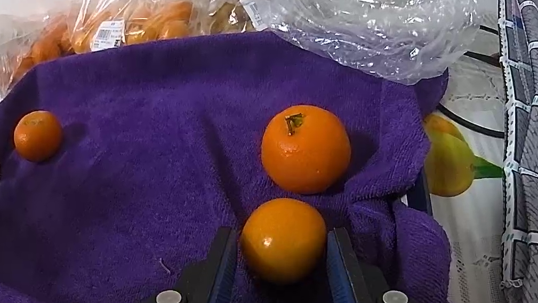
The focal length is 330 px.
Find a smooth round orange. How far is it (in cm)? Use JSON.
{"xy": [306, 152], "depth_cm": 14.2}
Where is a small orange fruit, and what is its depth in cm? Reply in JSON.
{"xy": [39, 130], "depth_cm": 19.1}
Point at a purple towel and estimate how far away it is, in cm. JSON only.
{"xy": [155, 164], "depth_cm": 18.7}
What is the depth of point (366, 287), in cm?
8.1
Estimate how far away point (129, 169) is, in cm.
18.7
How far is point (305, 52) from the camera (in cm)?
20.2
